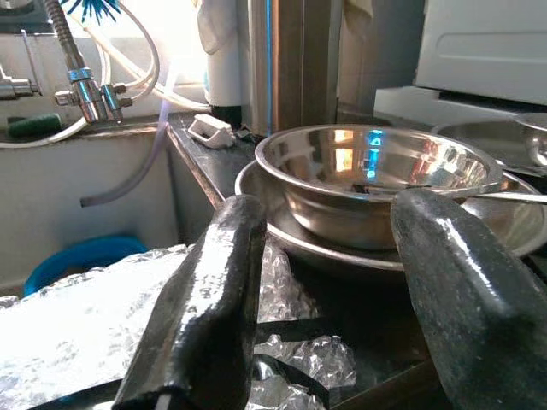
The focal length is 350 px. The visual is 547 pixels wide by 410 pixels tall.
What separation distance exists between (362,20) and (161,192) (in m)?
0.400

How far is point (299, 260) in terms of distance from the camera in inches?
6.68

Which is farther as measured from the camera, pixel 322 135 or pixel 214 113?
pixel 214 113

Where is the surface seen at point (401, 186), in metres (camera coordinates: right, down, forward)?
(0.088, -0.007, 0.232)

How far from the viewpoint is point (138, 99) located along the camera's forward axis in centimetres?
37.0

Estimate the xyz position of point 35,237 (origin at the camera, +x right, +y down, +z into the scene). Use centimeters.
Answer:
(-35.7, 6.2, 49.6)

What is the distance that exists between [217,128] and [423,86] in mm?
350

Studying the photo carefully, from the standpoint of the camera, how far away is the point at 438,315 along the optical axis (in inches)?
2.75

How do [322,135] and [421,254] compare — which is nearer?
[421,254]

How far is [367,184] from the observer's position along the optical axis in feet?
0.786

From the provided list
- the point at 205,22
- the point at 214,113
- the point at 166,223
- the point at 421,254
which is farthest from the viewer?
the point at 166,223

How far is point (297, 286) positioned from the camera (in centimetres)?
15.8

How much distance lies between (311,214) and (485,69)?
39.9 centimetres

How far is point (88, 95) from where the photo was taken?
1.085 ft

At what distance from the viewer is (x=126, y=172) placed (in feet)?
1.695

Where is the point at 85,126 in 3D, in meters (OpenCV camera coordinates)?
(-0.273, -0.101, 0.481)

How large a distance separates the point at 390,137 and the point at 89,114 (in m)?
0.287

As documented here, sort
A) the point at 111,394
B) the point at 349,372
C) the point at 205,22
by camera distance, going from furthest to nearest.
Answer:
the point at 205,22
the point at 349,372
the point at 111,394

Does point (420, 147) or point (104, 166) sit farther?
point (104, 166)

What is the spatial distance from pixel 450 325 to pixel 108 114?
364 mm

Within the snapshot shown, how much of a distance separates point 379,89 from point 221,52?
31.0 cm

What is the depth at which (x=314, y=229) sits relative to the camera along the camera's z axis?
0.201 m

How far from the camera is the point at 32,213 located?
484mm
